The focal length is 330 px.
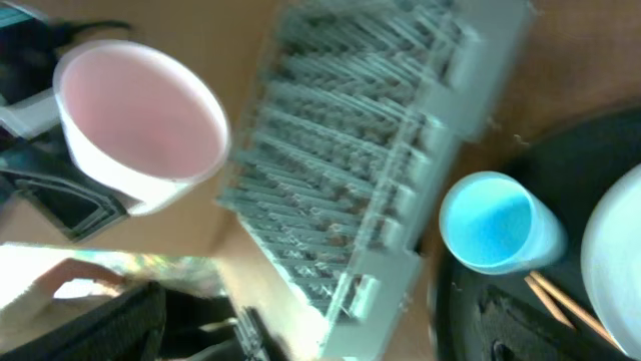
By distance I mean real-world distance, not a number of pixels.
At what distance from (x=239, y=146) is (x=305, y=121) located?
0.172m

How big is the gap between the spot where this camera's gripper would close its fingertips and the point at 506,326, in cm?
4.9

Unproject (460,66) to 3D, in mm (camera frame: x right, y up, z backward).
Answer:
(151, 119, -342)

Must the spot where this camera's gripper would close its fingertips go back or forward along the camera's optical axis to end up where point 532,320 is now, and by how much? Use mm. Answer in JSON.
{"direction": "back", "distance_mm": 25}

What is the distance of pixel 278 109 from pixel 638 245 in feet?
2.090

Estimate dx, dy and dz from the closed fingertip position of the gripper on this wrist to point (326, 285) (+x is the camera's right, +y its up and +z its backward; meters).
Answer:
(0.013, -0.126, -0.398)

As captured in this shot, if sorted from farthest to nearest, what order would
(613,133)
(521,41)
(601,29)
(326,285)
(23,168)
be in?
(326,285), (521,41), (601,29), (613,133), (23,168)

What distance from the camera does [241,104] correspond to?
902mm

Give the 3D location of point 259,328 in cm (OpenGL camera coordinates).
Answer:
(-11.7, -30.2, -65.8)

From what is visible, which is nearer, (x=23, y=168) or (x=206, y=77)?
(x=23, y=168)

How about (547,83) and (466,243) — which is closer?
(466,243)

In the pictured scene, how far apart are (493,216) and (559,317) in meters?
0.099

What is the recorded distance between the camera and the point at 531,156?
0.316m

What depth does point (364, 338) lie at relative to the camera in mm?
400

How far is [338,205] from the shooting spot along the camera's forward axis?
0.537 metres

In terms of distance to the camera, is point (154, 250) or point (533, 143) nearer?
point (533, 143)

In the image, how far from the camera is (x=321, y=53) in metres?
0.656

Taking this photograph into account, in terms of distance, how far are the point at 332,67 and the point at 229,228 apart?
1.761 feet

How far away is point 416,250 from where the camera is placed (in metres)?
0.398

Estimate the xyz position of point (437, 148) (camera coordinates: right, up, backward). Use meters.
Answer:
(0.133, 0.034, -0.360)

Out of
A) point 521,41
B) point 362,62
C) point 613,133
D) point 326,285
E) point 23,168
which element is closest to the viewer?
point 23,168

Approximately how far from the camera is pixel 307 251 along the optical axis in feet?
1.830

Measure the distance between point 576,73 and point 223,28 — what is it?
76.9cm

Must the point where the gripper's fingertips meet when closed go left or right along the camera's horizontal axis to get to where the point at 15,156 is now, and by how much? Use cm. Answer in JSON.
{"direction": "left", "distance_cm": 17.2}

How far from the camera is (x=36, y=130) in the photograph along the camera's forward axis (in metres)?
0.218

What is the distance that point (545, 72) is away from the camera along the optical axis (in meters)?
0.334

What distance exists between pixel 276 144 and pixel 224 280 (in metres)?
0.407
